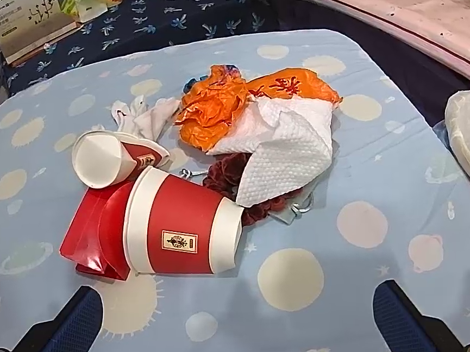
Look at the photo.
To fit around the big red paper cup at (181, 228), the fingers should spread 0.089 meters.
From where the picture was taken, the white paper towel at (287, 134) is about 0.241 meters away.
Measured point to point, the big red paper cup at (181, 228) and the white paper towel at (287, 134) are 0.104 meters apart.
